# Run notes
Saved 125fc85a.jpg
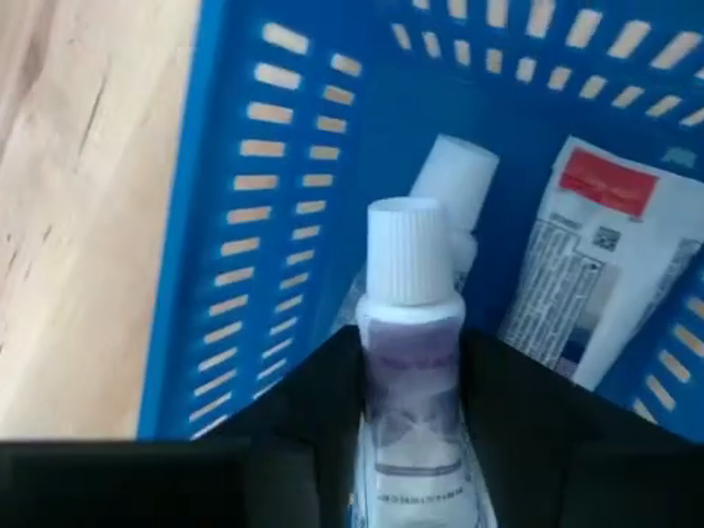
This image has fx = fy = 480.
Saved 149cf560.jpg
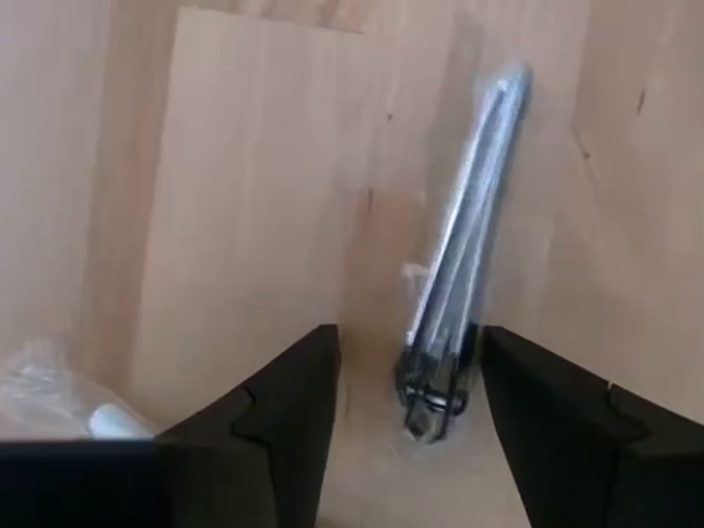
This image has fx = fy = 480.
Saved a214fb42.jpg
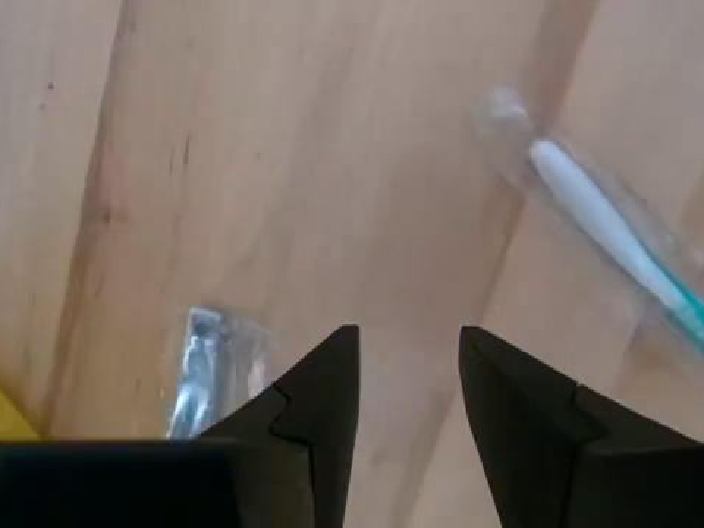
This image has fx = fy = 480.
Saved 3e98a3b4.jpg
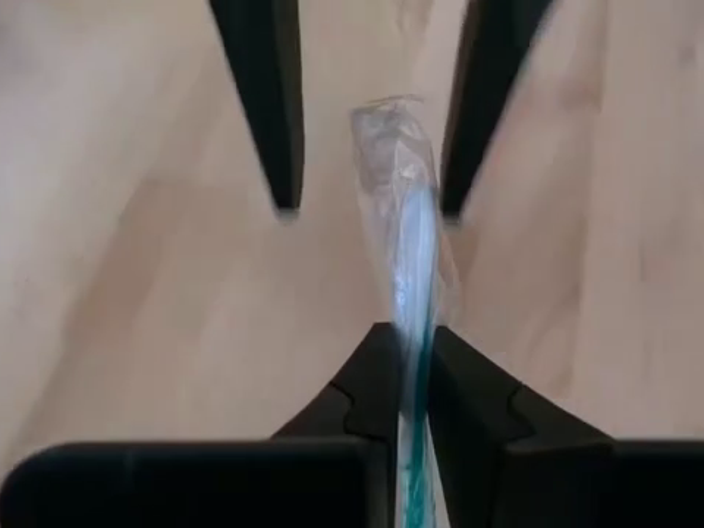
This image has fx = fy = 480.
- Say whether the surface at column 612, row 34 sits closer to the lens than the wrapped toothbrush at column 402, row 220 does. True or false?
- False.
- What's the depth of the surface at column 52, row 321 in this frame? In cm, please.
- About 17.6 centimeters.
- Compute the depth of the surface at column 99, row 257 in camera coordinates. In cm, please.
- About 18.5 centimeters.
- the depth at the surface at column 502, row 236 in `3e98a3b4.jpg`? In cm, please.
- About 19.7 centimeters.
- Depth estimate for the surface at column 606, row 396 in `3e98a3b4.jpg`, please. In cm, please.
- About 17.6 centimeters.
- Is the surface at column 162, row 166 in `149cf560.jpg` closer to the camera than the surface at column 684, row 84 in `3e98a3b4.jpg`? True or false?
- True.
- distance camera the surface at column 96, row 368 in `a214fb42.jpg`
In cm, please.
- About 16.9 centimeters.
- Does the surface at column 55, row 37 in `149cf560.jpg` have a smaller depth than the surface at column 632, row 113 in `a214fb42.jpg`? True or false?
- True.
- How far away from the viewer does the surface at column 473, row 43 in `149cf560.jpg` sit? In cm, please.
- About 10.7 centimeters.
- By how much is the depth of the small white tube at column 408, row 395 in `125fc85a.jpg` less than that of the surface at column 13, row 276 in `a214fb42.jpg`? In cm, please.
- 7.7 centimeters.
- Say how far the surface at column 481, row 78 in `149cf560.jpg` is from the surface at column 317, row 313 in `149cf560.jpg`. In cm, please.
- About 6.6 centimeters.
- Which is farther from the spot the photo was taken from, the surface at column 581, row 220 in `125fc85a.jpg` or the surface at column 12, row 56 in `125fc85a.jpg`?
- The surface at column 12, row 56 in `125fc85a.jpg`.
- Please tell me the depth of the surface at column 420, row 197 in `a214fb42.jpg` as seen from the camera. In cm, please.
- About 14.8 centimeters.
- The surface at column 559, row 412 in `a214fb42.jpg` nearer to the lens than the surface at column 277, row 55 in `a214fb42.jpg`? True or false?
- True.
